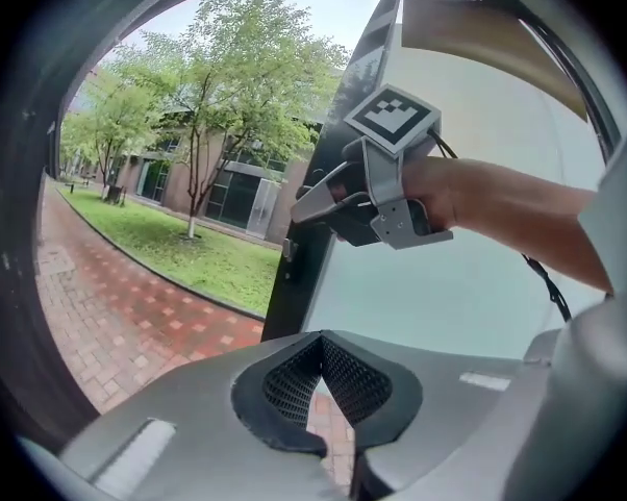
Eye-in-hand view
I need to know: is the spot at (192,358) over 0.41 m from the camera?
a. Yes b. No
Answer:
a
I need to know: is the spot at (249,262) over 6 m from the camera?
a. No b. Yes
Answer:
a
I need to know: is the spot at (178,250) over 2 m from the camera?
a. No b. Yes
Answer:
b
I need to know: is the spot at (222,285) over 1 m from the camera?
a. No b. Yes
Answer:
b
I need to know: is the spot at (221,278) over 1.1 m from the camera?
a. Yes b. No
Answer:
a
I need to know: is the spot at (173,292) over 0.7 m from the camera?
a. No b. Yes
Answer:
b
